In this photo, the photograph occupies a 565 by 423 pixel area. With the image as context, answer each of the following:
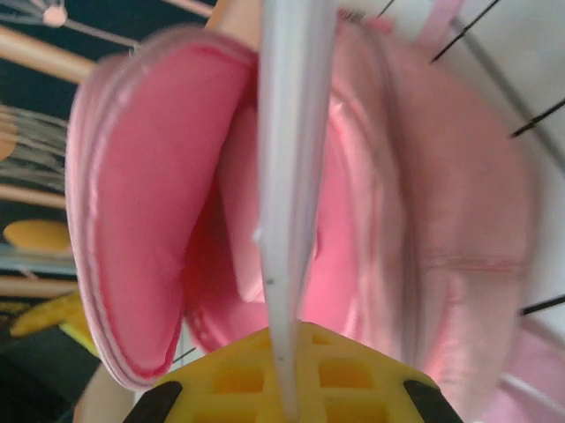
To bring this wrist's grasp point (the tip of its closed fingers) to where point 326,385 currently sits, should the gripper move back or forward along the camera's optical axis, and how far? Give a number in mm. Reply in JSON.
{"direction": "back", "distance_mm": 23}

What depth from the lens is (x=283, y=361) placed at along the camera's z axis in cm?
6.9

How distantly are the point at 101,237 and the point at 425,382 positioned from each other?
0.579 feet

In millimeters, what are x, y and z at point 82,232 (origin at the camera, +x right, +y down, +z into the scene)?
(-104, 9, 180)

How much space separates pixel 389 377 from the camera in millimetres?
63

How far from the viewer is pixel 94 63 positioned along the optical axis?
1.601 feet

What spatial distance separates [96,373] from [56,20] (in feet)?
1.44

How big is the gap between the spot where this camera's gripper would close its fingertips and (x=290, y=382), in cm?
3.1

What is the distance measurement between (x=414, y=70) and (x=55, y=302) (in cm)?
28.6

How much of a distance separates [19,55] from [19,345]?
17.60 inches

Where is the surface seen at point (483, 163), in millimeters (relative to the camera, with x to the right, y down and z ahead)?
(118, -30, 202)

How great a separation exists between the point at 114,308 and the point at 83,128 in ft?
0.35

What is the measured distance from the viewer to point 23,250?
0.86m

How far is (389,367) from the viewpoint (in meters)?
0.07

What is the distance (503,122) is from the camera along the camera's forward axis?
0.749ft

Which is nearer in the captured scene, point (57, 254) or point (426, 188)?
point (426, 188)

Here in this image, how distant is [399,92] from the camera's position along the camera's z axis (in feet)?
0.69

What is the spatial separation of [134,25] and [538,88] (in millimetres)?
458

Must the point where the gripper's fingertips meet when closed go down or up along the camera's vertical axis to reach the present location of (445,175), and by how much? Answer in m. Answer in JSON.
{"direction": "up", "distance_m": 0.057}

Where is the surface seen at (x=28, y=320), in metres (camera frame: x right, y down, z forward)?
(-0.161, 0.067, 0.219)

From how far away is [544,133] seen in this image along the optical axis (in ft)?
0.68

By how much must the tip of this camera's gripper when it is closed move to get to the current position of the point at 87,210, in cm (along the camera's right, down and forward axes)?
(-10.1, -3.7, 8.3)

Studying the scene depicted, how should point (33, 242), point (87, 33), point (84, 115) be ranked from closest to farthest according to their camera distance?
point (84, 115) → point (87, 33) → point (33, 242)

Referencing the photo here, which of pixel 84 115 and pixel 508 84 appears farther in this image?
pixel 508 84

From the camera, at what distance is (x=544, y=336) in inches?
7.43

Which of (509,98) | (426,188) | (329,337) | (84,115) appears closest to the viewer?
(329,337)
